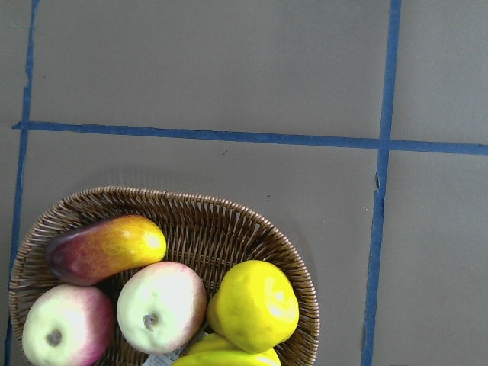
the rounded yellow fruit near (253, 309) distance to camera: 287 mm.
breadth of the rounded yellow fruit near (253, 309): 72 mm.
